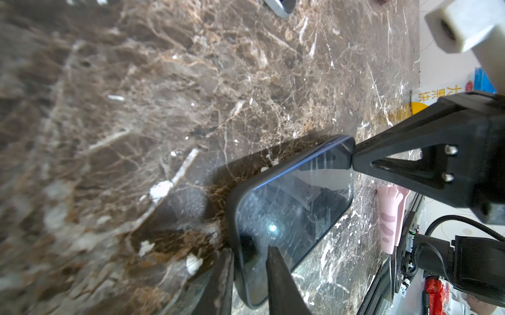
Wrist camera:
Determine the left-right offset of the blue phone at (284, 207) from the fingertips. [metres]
Maybe 0.023 metres right.
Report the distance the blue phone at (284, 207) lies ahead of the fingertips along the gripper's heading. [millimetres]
Around 24 millimetres forward.
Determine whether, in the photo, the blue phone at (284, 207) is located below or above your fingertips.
In the photo, the blue phone at (284, 207) is above the fingertips.
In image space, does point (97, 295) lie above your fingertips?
No.
